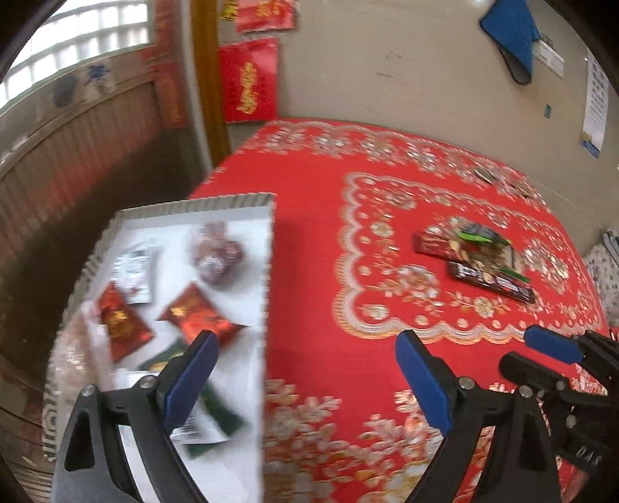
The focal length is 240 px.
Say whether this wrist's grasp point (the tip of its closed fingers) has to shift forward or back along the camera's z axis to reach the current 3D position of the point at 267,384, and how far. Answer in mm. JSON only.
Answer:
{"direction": "forward", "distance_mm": 34}

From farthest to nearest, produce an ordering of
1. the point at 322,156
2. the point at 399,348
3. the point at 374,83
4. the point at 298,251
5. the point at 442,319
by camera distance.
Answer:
the point at 374,83 > the point at 322,156 > the point at 298,251 > the point at 442,319 > the point at 399,348

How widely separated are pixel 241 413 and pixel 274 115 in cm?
66.8

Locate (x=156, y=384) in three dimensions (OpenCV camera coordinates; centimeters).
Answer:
(-5.3, 4.1, 6.3)

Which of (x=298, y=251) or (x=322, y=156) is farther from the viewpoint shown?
(x=322, y=156)

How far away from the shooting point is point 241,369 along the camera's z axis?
0.169m

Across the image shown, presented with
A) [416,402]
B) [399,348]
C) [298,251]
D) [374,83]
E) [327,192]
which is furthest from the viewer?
[374,83]

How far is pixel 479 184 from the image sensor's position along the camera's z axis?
38.7cm

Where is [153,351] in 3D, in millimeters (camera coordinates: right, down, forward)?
(-137, 76, 171)

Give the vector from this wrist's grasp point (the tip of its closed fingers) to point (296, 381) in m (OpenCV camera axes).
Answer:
(-0.007, 0.054, 0.037)

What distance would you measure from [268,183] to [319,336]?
0.241 meters

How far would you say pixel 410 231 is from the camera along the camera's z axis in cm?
27.6

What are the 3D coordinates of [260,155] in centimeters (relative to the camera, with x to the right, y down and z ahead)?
(-8.5, -20.7, 40.4)

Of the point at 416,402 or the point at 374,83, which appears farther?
the point at 374,83

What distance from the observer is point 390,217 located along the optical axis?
292 millimetres

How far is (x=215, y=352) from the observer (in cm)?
10.4

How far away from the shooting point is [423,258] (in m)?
0.248

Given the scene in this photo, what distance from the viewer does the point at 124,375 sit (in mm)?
128

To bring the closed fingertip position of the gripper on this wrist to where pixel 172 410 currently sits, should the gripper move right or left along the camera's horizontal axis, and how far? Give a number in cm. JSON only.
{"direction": "left", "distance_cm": 4.4}

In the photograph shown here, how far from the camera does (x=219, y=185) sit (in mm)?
338

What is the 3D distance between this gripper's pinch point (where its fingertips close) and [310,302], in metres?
0.082

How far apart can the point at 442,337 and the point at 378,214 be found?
0.174m

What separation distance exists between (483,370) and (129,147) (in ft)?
2.197

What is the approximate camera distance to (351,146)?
43.6cm

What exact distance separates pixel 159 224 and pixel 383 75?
62.2cm

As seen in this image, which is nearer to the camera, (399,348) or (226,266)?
(399,348)

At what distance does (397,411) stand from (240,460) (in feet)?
0.404
